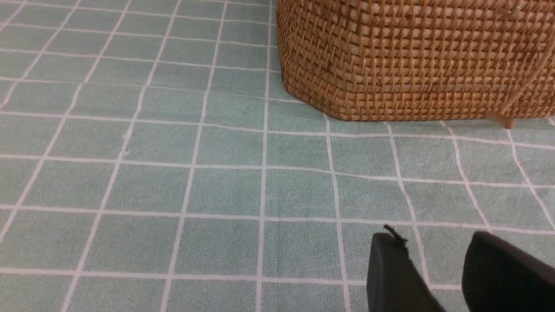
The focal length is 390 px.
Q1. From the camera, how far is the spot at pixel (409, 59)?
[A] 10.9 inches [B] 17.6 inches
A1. A

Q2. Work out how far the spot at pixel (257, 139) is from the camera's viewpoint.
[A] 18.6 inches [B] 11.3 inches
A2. B

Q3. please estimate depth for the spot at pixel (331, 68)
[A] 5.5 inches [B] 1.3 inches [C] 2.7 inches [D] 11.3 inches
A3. D

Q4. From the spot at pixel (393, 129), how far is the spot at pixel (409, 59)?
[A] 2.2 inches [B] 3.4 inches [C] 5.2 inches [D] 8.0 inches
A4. A

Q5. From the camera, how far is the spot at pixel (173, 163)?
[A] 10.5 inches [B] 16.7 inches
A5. A

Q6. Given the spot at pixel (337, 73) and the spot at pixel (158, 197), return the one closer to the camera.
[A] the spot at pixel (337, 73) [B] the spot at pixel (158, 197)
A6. B

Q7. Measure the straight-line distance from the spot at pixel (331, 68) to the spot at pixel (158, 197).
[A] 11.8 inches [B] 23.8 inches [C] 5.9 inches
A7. C

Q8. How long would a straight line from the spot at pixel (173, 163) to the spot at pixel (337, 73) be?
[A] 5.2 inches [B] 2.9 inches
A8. A

